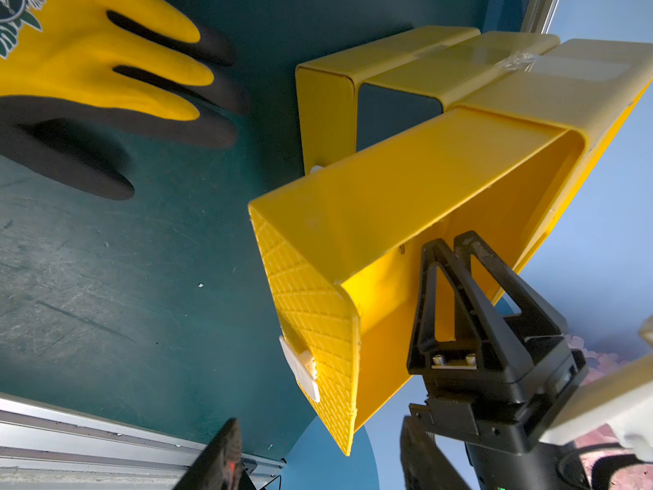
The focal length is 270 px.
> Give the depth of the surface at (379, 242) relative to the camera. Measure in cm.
It's about 9.9 cm away.
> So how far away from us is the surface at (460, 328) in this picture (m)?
0.171 m or so.
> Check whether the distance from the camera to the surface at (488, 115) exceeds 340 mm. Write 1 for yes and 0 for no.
0
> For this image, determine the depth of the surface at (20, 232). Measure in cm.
The surface at (20, 232) sits about 17.1 cm away.
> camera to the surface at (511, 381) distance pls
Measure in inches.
Somewhere near 5.0 in.
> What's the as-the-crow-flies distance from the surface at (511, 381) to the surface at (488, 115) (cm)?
Roughly 13.6 cm.
